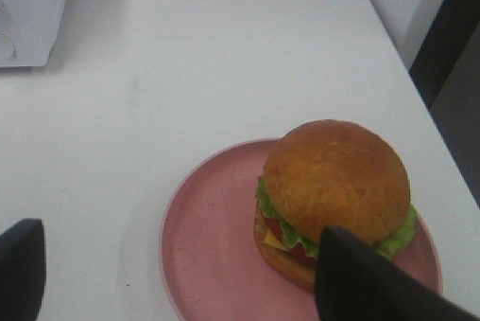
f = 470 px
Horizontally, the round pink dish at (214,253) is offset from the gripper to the right.
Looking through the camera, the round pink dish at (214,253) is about 37.4cm away.
